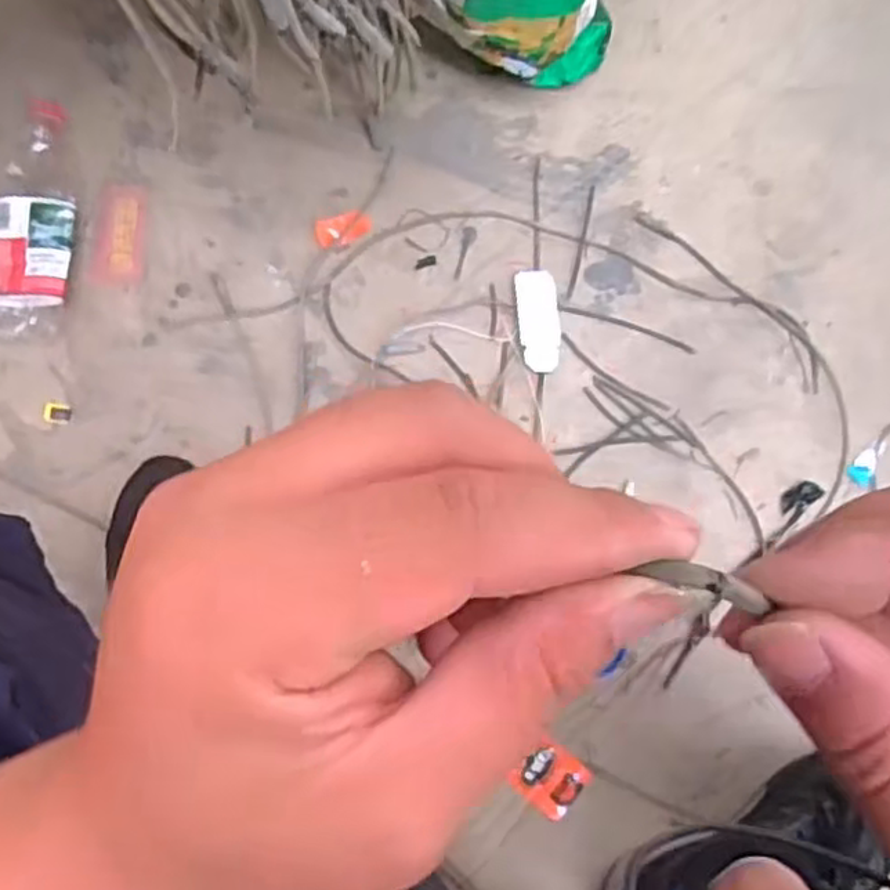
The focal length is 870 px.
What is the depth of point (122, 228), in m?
0.775
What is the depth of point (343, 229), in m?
0.778
